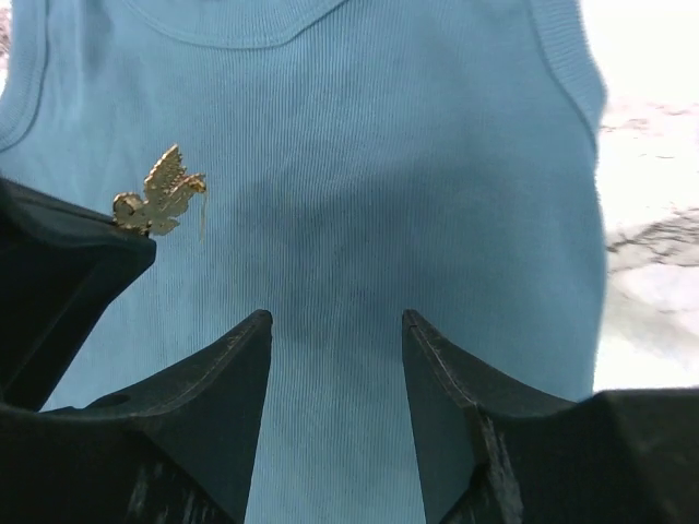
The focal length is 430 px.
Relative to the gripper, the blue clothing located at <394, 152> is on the right.
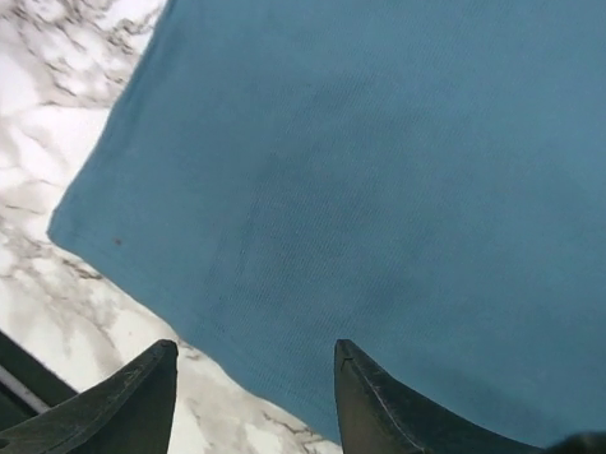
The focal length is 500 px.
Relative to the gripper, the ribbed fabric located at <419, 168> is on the right.
